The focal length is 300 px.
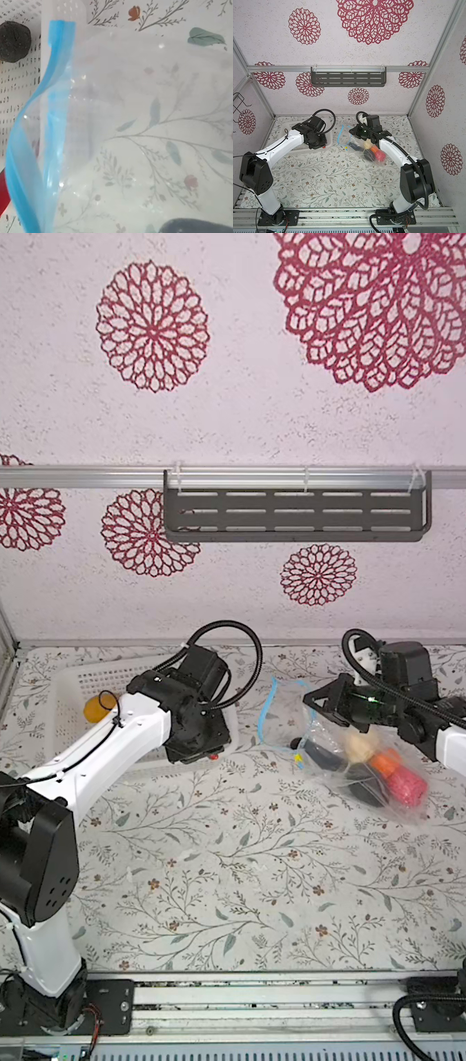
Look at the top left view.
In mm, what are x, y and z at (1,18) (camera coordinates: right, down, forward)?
(-176, -140, 418)

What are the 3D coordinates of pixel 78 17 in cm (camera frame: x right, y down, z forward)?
(-4.6, -11.0, 34.4)

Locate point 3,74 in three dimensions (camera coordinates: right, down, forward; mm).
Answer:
(-190, -65, 468)

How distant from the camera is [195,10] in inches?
11.72

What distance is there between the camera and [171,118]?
0.909 ft

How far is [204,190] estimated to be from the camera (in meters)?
0.263

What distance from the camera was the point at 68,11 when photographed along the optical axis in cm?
31.5

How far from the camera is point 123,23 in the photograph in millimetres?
342

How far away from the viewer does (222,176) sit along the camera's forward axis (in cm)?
25.7

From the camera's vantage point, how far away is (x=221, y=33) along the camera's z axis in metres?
0.284

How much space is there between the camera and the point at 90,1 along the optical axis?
1.224ft

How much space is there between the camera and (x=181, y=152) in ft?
0.892
